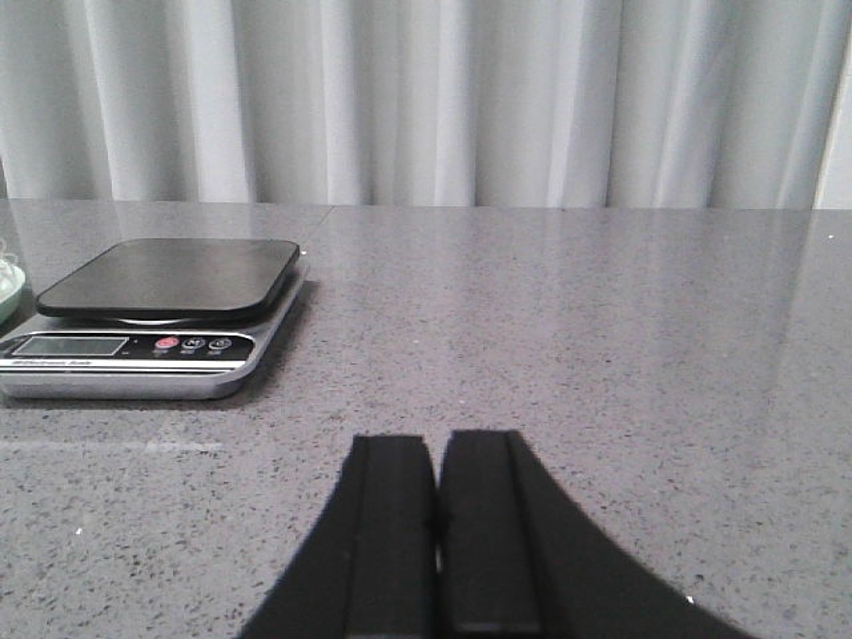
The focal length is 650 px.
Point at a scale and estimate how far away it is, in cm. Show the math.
Position in the image: (164, 318)
Edge pixels: (29, 318), (282, 318)
Size in pixels = 282 - 29 = 253 px
Actual size: about 14.9 cm
Depth = focal length * actual size / size in pixels = 650 * 14.9 / 253 = 38.3 cm
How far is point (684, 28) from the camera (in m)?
0.713
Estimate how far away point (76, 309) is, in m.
0.378
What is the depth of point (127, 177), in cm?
79.6
